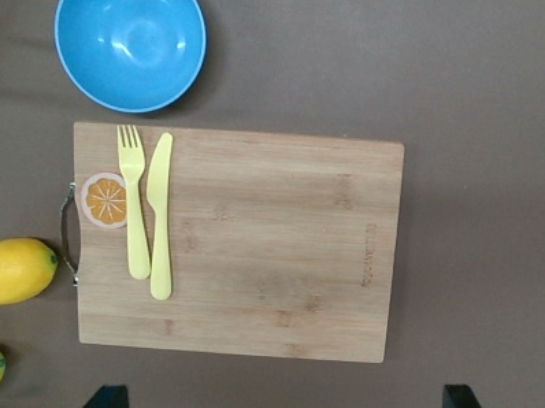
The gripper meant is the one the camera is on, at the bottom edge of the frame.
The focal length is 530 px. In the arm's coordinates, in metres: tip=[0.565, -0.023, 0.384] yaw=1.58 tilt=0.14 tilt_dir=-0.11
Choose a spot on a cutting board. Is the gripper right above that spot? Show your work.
Cutting board: at (284, 221)
Spot straight below the gripper: (316, 174)
Gap right in the image ≈ -0.033 m
Gap up in the image ≈ -0.047 m
Image right, in the arm's axes = (cos(yaw), sin(yaw)) = (cos(1.58), sin(1.58)) = (-0.009, 1.000)
Image up, in the arm's axes = (-sin(yaw), cos(yaw)) = (-1.000, -0.009)
Move = gap right × image right + gap up × image up = -0.033 × (-0.009, 1.000) + (-0.047) × (-1.000, -0.009) = (0.047, -0.033) m
New position = tip + move = (0.565, -0.023) + (0.047, -0.033) = (0.612, -0.056) m
Distance to move = √(0.047² + (-0.033)²) = 0.057 m
Lined up (within 0.02 m)? 0.057 ≥ 0.02, so no
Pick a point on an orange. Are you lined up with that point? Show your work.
Orange: at (104, 197)
Spot straight below the gripper: (316, 174)
Gap right in the image ≈ -0.213 m
Gap up in the image ≈ -0.018 m
Image right, in the arm's axes = (cos(yaw), sin(yaw)) = (cos(1.58), sin(1.58)) = (-0.009, 1.000)
Image up, in the arm's axes = (-sin(yaw), cos(yaw)) = (-1.000, -0.009)
Move = gap right × image right + gap up × image up = -0.213 × (-0.009, 1.000) + (-0.018) × (-1.000, -0.009) = (0.020, -0.213) m
New position = tip + move = (0.565, -0.023) + (0.020, -0.213) = (0.585, -0.236) m
Distance to move = √(0.020² + (-0.213)²) = 0.214 m
Lined up (within 0.02 m)? 0.214 ≥ 0.02, so no
